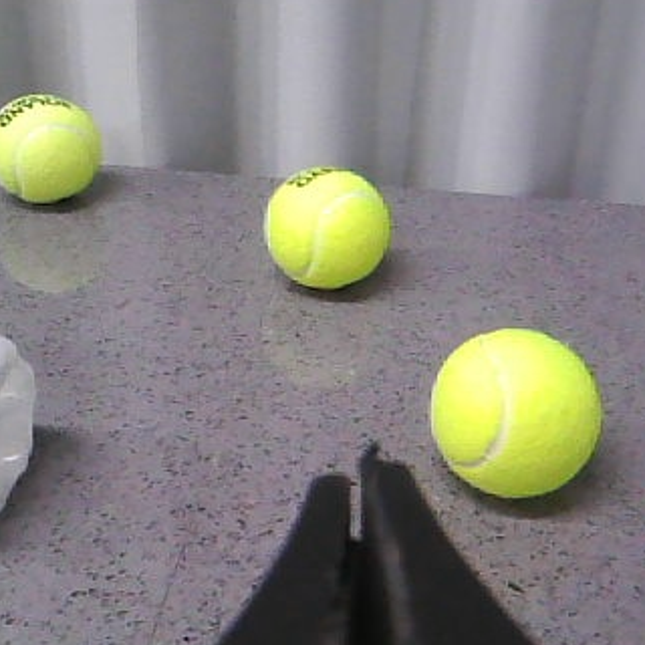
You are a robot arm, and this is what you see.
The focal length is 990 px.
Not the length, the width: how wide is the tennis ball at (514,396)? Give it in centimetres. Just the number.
6.5
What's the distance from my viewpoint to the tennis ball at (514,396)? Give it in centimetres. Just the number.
36.8
